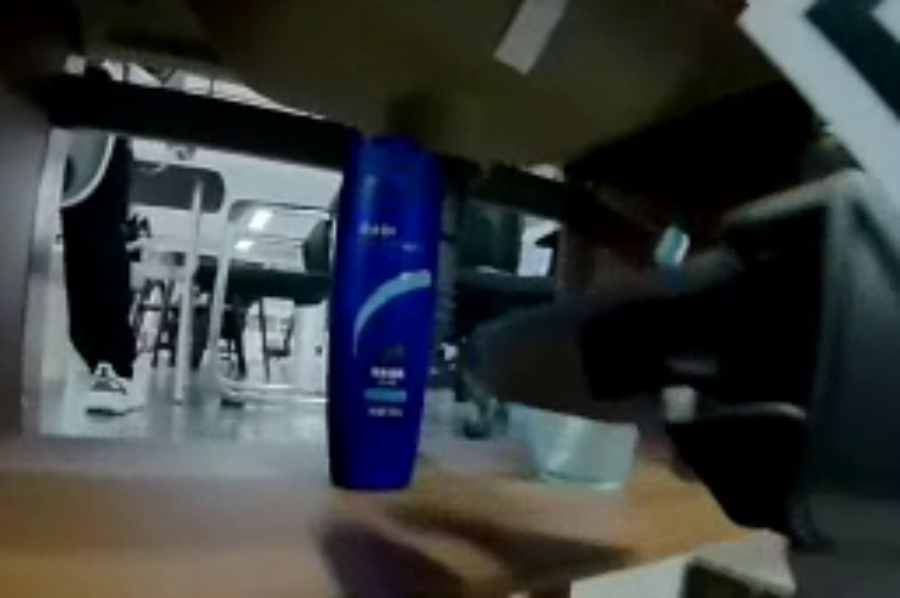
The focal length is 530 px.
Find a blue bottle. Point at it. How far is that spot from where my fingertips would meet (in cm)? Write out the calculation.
Where the fingertips would meet: pixel (454, 585), depth: about 11.0 cm
Blue bottle: pixel (393, 194), depth: about 26.5 cm
Forward = object depth - fingertip depth = 26.5 - 11.0 = 15.5 cm
Right of the fingertips: about -2.1 cm
Down from the fingertips: about -13.0 cm
Distance = sqrt(forward^2 + right^2 + down^2) = sqrt(15.5^2 + (-2.1)^2 + (-13.0)^2) = 20.3 cm
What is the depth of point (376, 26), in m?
0.28
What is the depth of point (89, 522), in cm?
19.0
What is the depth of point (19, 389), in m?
0.37
